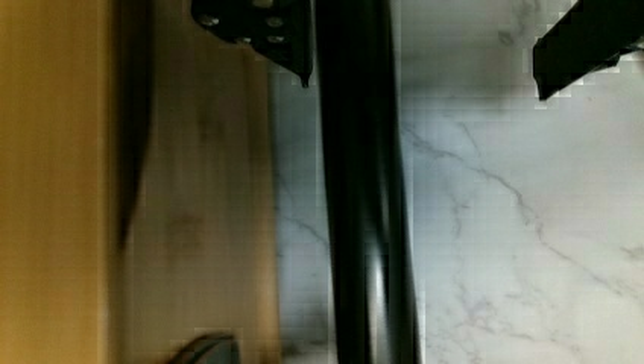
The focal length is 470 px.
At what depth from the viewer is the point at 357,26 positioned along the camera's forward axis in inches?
4.84

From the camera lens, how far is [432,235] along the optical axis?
0.205 meters

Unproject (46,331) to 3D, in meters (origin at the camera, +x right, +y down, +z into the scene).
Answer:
(-0.051, 0.028, 0.084)

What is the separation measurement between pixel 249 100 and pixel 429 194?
0.287ft

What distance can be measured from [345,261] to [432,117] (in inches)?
4.42

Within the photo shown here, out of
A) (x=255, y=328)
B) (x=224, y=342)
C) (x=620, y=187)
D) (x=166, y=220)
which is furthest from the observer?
(x=620, y=187)

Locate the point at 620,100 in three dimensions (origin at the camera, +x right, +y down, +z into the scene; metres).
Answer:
(0.124, -0.033, 0.200)

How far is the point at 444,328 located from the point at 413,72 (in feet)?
0.374

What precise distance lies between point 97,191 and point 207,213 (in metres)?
0.054

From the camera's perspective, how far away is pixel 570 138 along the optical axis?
0.202m

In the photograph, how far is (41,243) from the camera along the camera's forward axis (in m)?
0.087

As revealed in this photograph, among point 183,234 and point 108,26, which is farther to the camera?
point 183,234

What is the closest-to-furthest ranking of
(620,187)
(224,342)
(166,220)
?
1. (166,220)
2. (224,342)
3. (620,187)

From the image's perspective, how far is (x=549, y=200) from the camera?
200 millimetres

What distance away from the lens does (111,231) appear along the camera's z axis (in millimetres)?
90

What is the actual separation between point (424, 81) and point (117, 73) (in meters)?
0.148

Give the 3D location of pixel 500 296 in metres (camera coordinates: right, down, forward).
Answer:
(0.073, 0.051, 0.199)

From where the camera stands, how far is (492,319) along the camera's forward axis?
198 mm

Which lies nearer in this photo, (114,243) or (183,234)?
(114,243)

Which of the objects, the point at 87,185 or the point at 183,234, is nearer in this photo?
the point at 87,185

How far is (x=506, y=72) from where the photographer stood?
0.683ft

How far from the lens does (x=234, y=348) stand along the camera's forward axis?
0.476 ft

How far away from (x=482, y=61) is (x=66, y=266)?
7.22 inches
